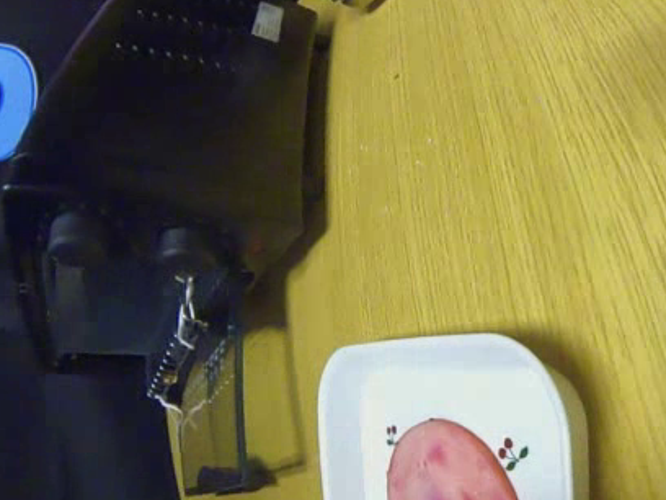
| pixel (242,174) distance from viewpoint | 0.315 m |
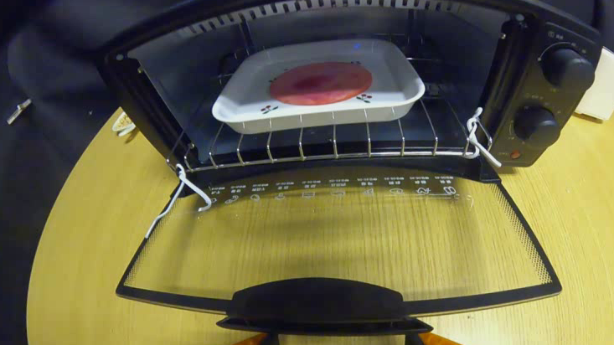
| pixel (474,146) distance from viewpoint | 0.177 m |
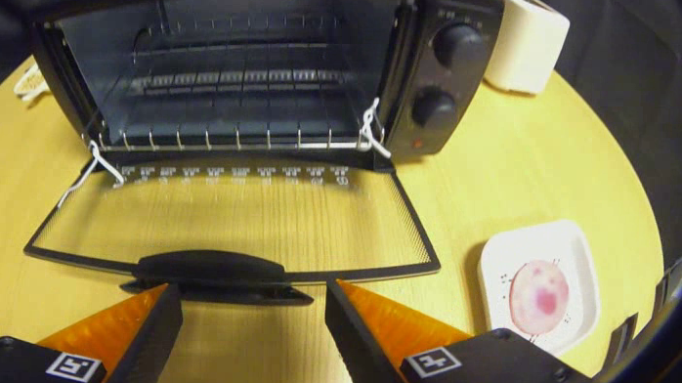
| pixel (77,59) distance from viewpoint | 0.151 m |
